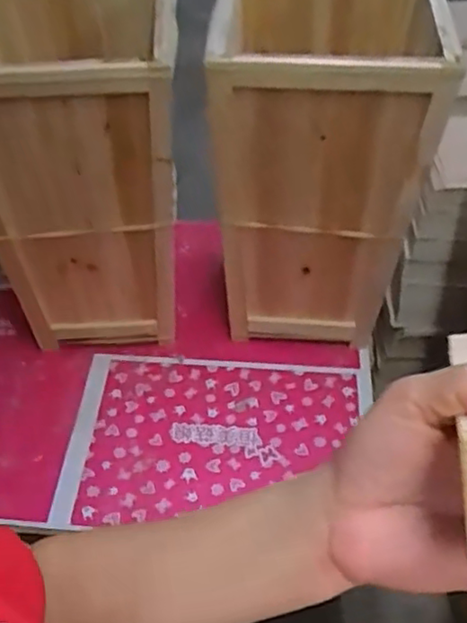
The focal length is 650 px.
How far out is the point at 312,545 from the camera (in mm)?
302

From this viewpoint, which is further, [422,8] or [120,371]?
[120,371]

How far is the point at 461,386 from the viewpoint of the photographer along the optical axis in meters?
0.273

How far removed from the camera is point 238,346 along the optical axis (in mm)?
997

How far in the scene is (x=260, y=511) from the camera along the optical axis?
32.9 centimetres

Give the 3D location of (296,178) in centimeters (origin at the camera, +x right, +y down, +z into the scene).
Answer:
(7.7, -16.2, 80.2)

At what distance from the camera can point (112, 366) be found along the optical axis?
3.150 ft

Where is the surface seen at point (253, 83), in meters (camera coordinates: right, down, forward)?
(0.020, -0.229, 0.666)

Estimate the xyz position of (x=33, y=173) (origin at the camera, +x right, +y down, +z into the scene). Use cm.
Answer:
(-25.6, -17.6, 83.1)

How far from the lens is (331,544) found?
0.970 ft

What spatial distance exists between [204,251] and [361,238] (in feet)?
1.124

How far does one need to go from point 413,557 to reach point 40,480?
66.4cm

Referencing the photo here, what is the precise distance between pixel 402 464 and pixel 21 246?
630mm

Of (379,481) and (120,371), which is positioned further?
(120,371)

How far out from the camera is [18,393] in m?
0.941

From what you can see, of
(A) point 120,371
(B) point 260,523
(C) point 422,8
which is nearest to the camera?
(B) point 260,523

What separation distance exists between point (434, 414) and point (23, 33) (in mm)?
823

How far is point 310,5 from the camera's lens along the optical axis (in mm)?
794

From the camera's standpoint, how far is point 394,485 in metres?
0.294

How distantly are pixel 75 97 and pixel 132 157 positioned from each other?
0.109m

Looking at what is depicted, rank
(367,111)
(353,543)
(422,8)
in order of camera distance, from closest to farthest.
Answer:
(353,543), (367,111), (422,8)

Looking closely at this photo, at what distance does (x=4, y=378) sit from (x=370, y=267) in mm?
551

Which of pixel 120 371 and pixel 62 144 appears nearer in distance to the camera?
pixel 62 144
